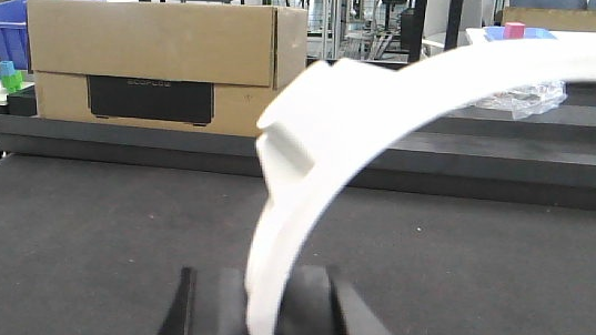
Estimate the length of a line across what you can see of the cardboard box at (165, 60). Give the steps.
Real span ≈ 21.6 cm
Edges: (163, 128), (168, 4)
Span in pixels = √((168 − 163)² + (128 − 4)²) = 124 px
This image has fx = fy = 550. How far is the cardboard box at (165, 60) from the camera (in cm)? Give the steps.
Depth = focal length × real span ÷ span in pixels = 550 × 21.6 ÷ 124 = 95.8 cm
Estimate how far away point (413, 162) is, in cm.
86.6
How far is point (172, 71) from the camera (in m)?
0.942
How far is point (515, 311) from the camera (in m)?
0.631
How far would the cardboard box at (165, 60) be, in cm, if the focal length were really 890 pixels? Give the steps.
Depth = focal length × real span ÷ span in pixels = 890 × 21.6 ÷ 124 = 155.0 cm
